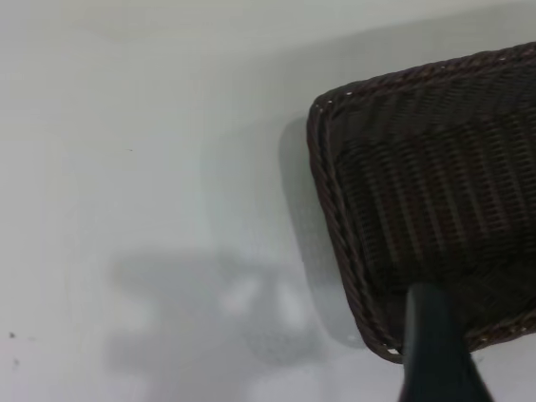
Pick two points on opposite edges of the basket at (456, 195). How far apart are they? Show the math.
Physical span ~ 20.5 cm
Edges: (450, 59), (512, 340)
Span in the image = sqrt((512 - 450)**2 + (340 - 59)**2) = 288 px
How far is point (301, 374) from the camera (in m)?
0.475
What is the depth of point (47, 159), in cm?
46.9
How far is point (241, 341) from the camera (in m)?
0.471
